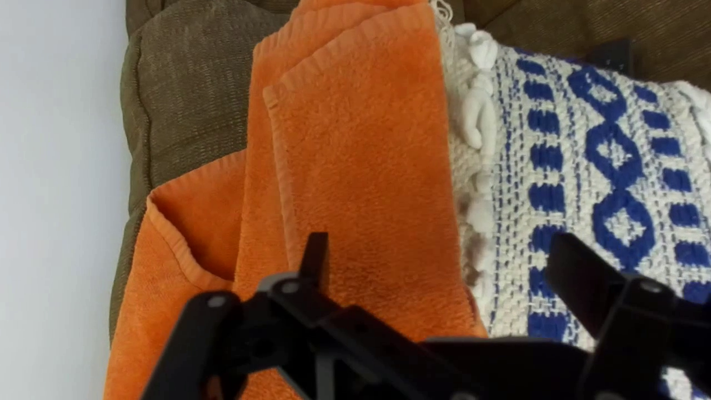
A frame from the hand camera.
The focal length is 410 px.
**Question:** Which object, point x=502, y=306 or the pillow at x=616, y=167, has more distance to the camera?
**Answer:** pillow at x=616, y=167

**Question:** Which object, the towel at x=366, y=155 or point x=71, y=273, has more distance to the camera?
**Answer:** point x=71, y=273

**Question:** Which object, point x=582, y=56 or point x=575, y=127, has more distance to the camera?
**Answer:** point x=582, y=56

